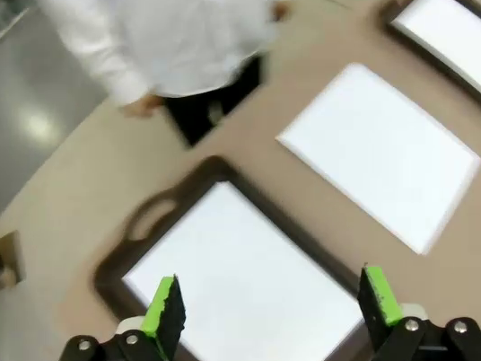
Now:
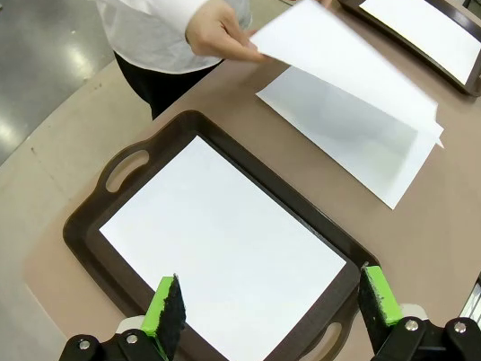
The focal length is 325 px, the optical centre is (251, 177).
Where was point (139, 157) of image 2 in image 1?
[164, 205]
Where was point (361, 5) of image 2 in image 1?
[396, 19]
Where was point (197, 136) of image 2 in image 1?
[221, 181]
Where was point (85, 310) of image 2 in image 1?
hidden
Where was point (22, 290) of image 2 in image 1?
[59, 295]
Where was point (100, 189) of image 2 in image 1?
[125, 240]
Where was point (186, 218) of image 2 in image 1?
[212, 267]
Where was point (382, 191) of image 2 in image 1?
[411, 237]
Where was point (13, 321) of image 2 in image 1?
[50, 324]
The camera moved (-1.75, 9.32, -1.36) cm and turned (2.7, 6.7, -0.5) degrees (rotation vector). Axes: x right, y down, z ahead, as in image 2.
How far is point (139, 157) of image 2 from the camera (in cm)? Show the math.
In image 1: (164, 205)
Lens distortion: small
With the camera's turn undone = (164, 205) rotated by (-2.7, -6.7, 0.5) degrees = (121, 221)
Disparity in y = 221 - 157 = 64 px
Pixels from centre = 221 - 177 = 44 px
Depth = (focal length * move down - pixels from centre * move ahead) / disparity = (325 * 9.32 - 44 * (-1.36)) / 64 = (3029 - (-59.84)) / 64 = 3088.84 / 64 = 48.3 cm
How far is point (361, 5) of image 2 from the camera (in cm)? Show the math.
In image 1: (396, 19)
Lens distortion: too large to triangulate
Estimated depth: about 64.1 cm
